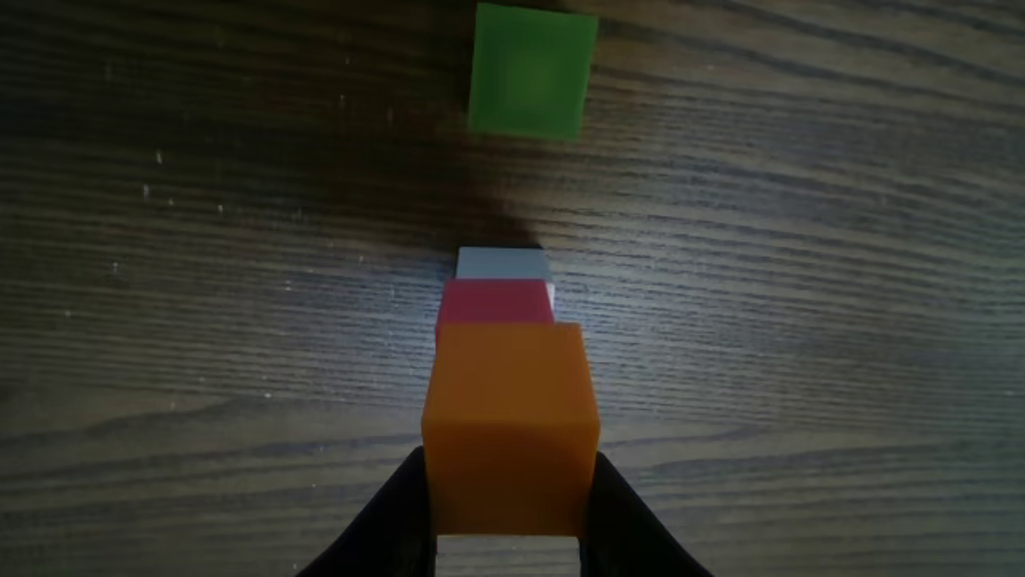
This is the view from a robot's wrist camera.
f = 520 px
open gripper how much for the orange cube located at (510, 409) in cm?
2.7 centimetres
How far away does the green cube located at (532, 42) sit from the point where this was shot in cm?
10.9 centimetres
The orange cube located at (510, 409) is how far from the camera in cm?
8.3 centimetres
